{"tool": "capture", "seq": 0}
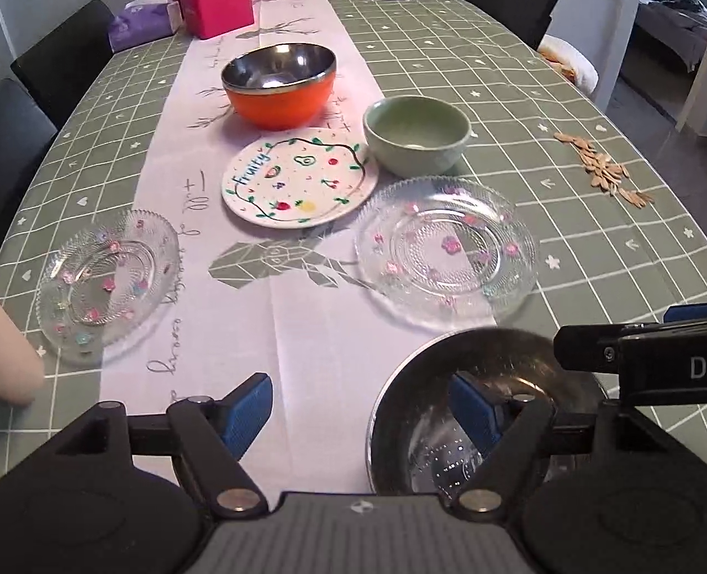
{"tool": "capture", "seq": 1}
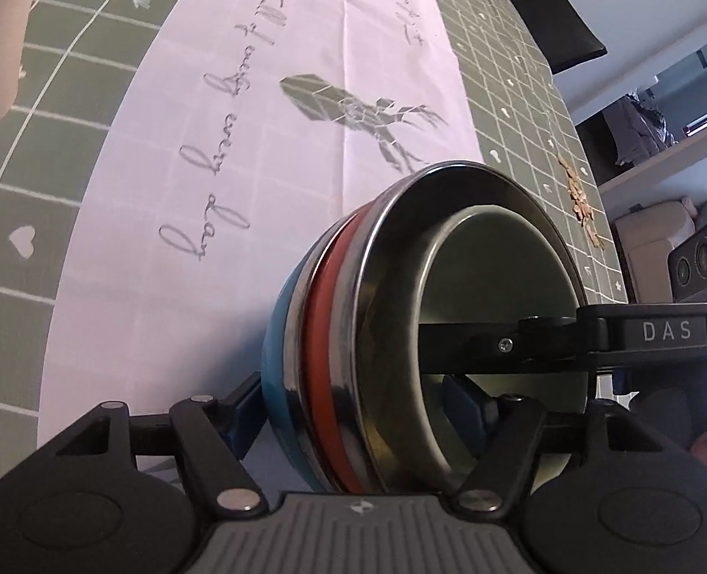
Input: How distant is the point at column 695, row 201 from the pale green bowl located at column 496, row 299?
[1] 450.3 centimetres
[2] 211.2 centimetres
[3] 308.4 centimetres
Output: [3] 308.4 centimetres
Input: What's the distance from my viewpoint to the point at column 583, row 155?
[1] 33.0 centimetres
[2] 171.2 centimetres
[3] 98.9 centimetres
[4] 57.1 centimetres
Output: [4] 57.1 centimetres
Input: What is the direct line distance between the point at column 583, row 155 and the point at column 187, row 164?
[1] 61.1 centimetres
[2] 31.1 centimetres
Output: [1] 61.1 centimetres
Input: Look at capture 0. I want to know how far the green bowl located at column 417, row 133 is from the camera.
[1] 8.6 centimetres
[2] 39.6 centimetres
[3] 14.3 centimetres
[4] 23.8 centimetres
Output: [2] 39.6 centimetres
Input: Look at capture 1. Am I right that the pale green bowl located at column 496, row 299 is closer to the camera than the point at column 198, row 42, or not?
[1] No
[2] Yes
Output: [2] Yes
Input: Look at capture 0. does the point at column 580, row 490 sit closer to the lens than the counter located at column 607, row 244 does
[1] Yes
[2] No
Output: [1] Yes
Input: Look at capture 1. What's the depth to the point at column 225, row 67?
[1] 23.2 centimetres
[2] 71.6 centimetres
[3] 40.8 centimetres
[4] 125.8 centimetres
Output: [1] 23.2 centimetres
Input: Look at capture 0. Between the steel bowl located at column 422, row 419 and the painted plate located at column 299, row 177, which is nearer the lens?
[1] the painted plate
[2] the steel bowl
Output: [2] the steel bowl
